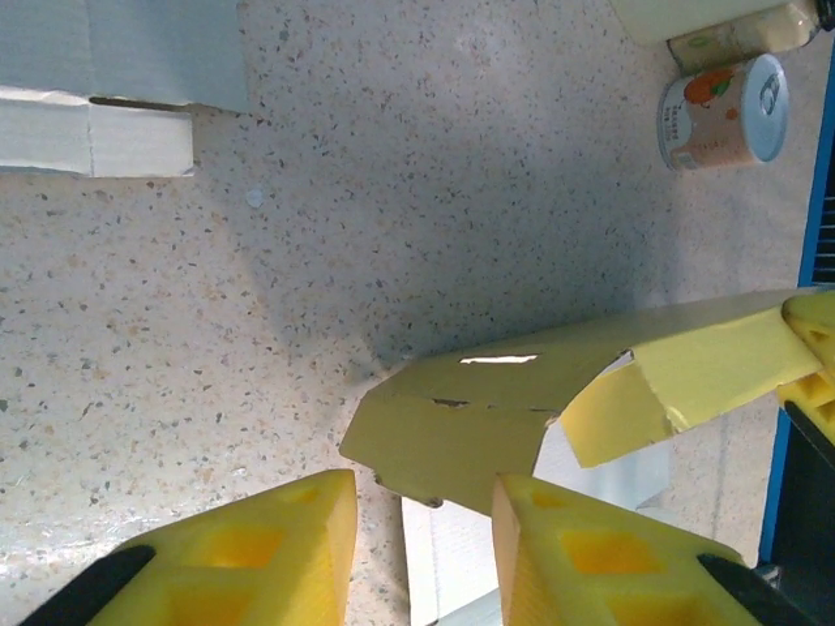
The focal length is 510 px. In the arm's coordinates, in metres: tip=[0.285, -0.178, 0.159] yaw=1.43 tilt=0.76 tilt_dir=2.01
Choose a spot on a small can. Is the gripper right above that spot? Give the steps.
Small can: at (726, 111)
Going straight down, the gripper lands at: (204, 372)
Offset right in the image ≈ 0.336 m
Offset up in the image ≈ 0.154 m
Image right, in the arm's axes = (cos(yaw), sin(yaw)) = (cos(1.43), sin(1.43)) = (0.140, 0.990)
Image up, in the arm's axes = (-sin(yaw), cos(yaw)) = (-0.990, 0.140)
Move = offset right · image right + offset up · image up = 0.336 · (0.140, 0.990) + 0.154 · (-0.990, 0.140) = (-0.105, 0.354) m
Target = tip + move = (0.285, -0.178) + (-0.105, 0.354) = (0.180, 0.176) m
Distance to move = √((-0.105)² + 0.354²) = 0.369 m
Lined up (within 0.02 m)? 0.369 ≥ 0.02, so no
